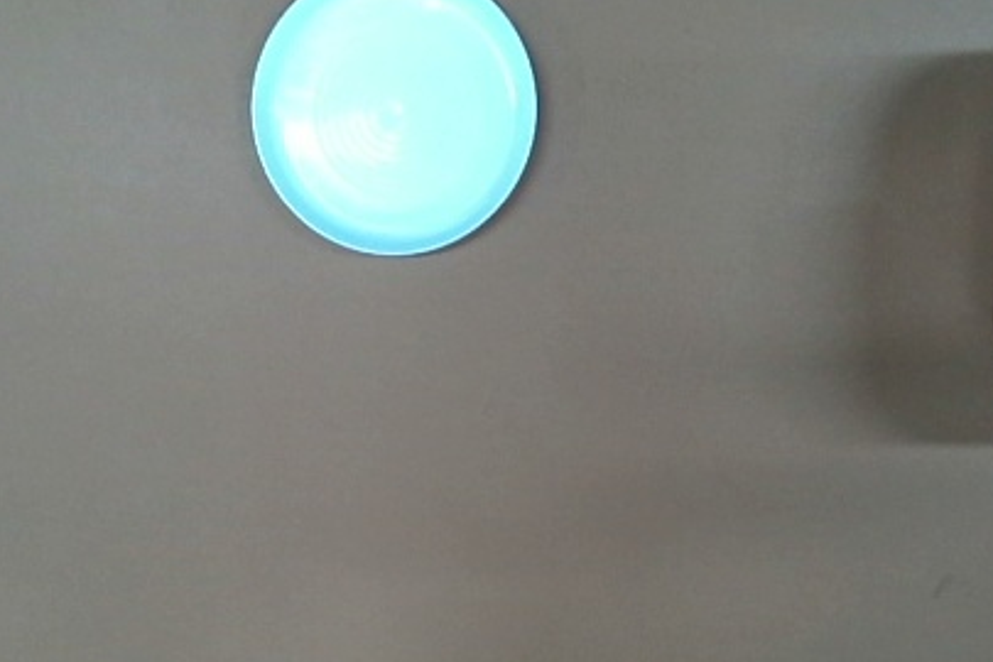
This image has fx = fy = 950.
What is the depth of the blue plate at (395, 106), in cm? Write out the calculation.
Actual size ≈ 18.4 cm
Opposite edges: (253, 107), (535, 107)
Size in the image = 535 - 253 = 282 px
Depth = focal length * actual size / size in the image = 950 * 18.4 / 282 = 62.0 cm
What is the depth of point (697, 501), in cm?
66.3
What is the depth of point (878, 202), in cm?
62.4
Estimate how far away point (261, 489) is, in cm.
67.8
